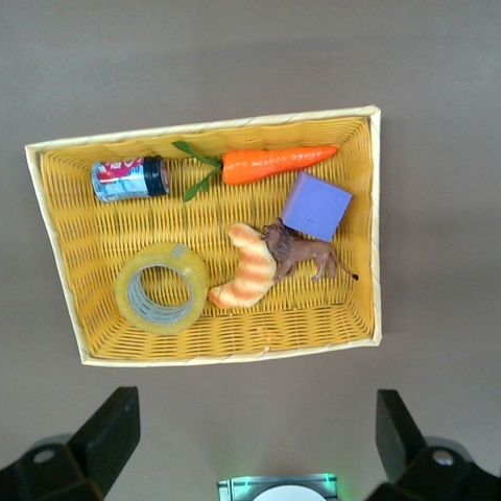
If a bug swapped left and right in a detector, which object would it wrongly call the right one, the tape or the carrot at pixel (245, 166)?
the tape
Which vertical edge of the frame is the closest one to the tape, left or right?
left
